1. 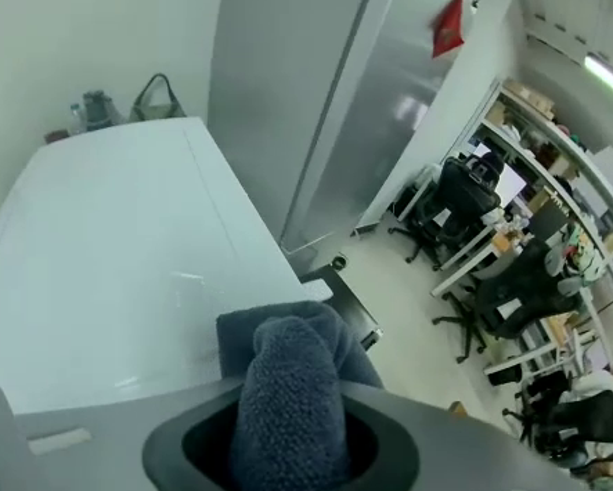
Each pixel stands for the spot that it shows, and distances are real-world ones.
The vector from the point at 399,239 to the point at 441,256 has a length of 56.1 cm.
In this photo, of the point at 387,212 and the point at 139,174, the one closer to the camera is the point at 139,174.
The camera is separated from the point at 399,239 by 209.2 cm.
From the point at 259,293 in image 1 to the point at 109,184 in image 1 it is 19.1 cm.
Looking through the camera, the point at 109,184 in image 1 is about 15.8 cm away.
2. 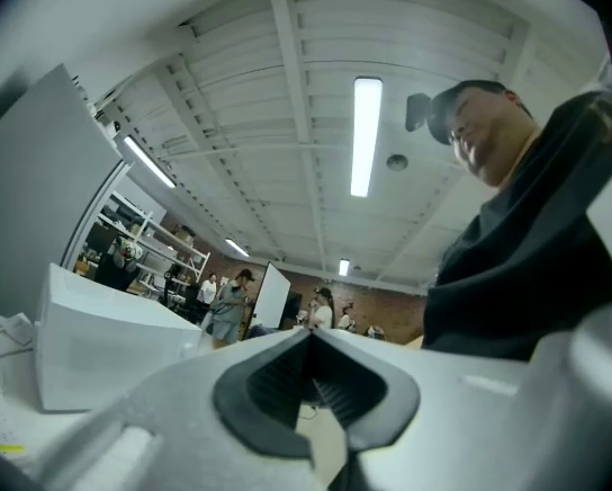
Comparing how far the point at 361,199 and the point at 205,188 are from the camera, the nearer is the point at 361,199.
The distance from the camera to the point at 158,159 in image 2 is 235.2 cm.
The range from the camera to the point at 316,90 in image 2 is 123.0 cm.
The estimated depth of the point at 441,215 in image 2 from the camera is 215.3 cm.
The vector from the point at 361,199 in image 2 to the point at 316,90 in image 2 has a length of 157.3 cm.
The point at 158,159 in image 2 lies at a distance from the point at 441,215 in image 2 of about 491.7 cm.
